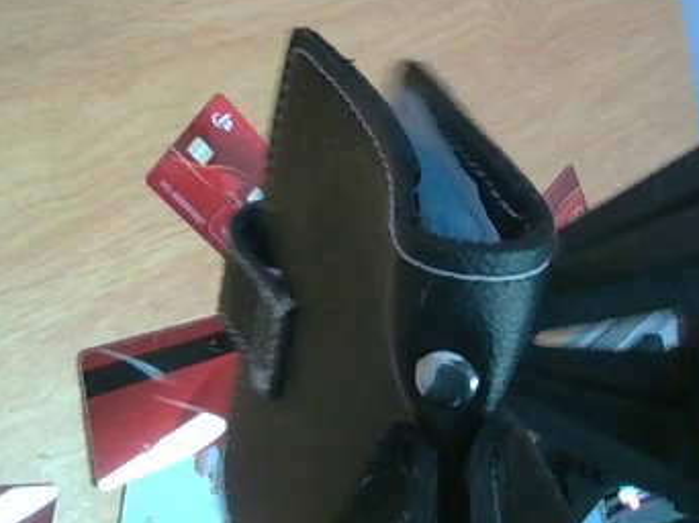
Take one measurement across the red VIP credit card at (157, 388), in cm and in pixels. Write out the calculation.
Real size ≈ 5.4 cm
Endpoints: (144, 336), (176, 461)
Apparent size = √((176 - 144)² + (461 - 336)²) = 129 px
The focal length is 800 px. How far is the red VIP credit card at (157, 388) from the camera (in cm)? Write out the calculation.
Distance = focal length × real size / apparent size = 800 × 5.4 / 129 = 33.5 cm
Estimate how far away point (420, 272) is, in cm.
8.2
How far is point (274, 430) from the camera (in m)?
0.14
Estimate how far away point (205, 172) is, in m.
0.34
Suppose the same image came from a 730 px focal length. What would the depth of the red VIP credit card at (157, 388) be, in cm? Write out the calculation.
Distance = focal length × real size / apparent size = 730 × 5.4 / 129 = 30.6 cm
